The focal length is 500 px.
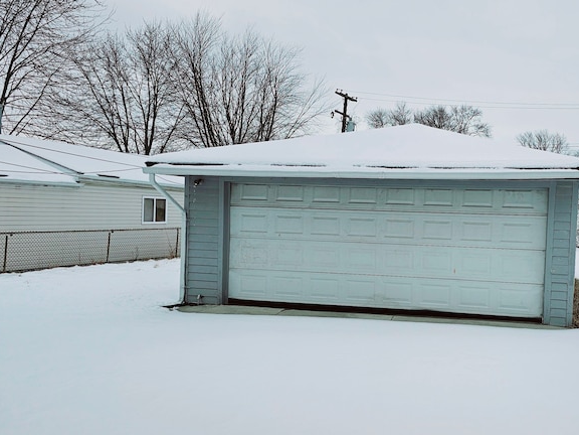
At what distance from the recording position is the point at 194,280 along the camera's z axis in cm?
869

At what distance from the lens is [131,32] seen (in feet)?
91.4

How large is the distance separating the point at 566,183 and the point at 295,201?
414cm

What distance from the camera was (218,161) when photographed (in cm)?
808

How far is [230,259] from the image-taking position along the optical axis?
868 cm

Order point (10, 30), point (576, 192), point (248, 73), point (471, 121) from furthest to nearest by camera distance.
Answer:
point (471, 121)
point (248, 73)
point (10, 30)
point (576, 192)

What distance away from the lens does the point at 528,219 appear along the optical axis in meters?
7.68

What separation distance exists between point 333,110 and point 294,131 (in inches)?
98.7

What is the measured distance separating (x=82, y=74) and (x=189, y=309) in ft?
71.8

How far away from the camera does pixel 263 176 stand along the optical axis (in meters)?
7.95

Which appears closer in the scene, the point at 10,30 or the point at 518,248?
the point at 518,248

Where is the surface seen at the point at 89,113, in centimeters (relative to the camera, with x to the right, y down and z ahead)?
(-1062, -554, 2670)

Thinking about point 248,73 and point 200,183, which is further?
point 248,73

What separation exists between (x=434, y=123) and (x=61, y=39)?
41.0 metres

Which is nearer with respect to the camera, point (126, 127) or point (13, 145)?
point (13, 145)

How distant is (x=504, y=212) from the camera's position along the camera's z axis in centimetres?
779

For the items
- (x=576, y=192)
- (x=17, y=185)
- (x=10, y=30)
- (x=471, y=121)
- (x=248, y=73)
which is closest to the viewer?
(x=576, y=192)

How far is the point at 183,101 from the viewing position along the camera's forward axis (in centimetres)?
2722

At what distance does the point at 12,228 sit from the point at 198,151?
6721mm

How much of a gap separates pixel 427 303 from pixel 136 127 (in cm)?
2367

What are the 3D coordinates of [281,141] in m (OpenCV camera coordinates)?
(-0.14, -1.40, 9.30)

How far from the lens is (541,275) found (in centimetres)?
764

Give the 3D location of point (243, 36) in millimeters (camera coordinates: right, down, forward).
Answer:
(-2442, -9625, 26814)
